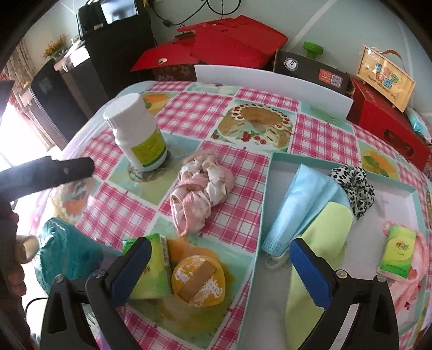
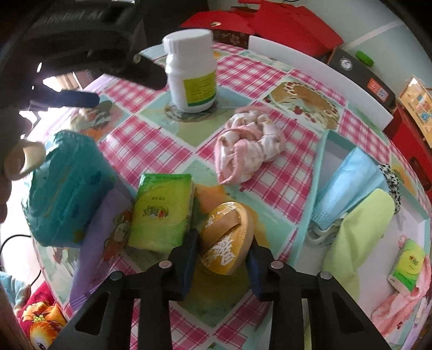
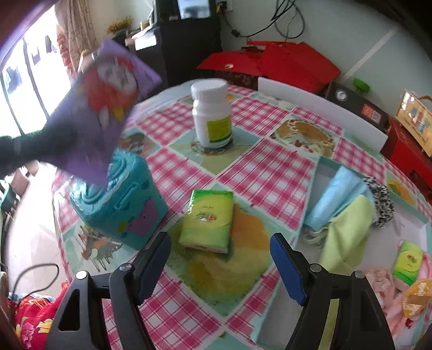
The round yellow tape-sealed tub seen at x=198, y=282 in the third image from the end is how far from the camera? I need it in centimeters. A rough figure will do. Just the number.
13
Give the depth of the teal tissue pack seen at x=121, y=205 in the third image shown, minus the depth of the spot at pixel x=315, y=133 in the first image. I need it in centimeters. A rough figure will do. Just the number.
-11
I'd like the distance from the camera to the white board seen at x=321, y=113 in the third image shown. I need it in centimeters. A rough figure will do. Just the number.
34
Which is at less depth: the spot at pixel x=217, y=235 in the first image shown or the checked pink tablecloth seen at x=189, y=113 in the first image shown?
spot at pixel x=217, y=235 in the first image shown
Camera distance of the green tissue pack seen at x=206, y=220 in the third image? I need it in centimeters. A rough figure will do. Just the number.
16
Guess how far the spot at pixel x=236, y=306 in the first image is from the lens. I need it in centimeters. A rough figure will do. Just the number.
13
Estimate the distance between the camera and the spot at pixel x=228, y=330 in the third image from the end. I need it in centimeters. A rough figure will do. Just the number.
12
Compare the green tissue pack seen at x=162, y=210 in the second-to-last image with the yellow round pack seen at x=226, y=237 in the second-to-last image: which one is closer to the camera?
yellow round pack
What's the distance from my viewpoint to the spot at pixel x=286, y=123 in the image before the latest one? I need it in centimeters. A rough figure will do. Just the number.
19
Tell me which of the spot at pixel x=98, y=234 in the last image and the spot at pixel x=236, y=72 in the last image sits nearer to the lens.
spot at pixel x=98, y=234 in the last image
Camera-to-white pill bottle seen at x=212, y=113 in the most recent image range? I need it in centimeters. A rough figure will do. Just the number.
21
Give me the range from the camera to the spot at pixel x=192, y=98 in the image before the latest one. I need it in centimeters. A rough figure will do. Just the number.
17
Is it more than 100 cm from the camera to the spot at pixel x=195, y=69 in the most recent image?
no
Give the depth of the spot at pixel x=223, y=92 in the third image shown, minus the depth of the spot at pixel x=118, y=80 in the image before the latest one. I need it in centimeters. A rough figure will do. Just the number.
-4
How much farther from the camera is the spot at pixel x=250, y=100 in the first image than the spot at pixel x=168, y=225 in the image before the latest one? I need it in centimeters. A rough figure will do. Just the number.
16
